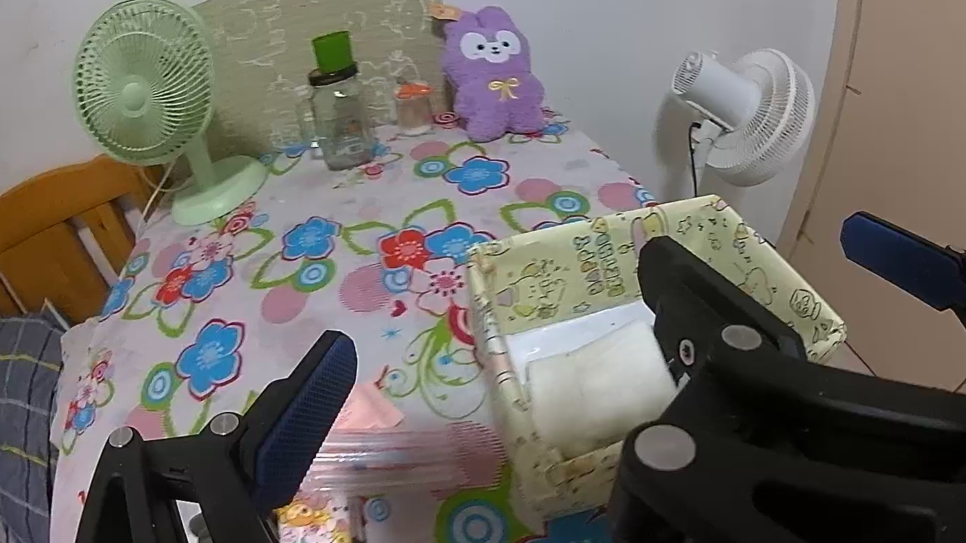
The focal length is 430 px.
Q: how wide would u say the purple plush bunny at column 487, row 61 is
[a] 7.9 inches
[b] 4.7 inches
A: [b]
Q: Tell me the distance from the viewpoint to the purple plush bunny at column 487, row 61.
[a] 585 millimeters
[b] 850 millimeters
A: [a]
